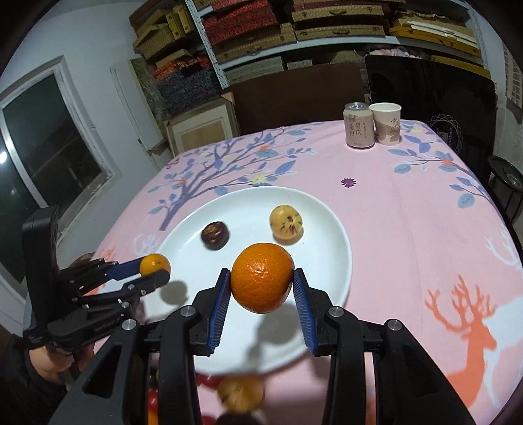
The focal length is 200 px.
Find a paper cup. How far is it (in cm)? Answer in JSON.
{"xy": [385, 112], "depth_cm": 30.2}
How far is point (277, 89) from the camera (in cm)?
104.9
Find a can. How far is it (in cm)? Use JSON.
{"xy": [358, 120], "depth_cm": 32.9}
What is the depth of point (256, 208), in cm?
30.4
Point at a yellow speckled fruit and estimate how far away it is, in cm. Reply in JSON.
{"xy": [286, 222], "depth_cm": 23.2}
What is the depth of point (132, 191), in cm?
127.2
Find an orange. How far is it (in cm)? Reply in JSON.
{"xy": [264, 267], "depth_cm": 11.1}
